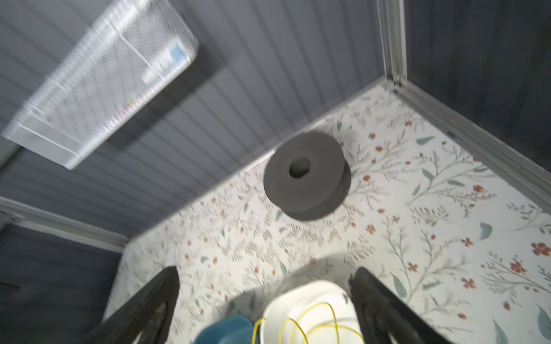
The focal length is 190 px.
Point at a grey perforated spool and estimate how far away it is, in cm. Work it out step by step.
Pixel: (307, 175)
Edges: (281, 208), (338, 143)
Size in pixels = √((338 - 281)² + (208 - 143)²) = 86 px
Actual size ≈ 18.5 cm
Distance from the camera = focal length × actual size / size in pixels = 190 × 18.5 / 86 = 40.9 cm
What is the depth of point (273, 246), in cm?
46.0
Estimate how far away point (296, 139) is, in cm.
50.5
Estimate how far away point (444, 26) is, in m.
0.350
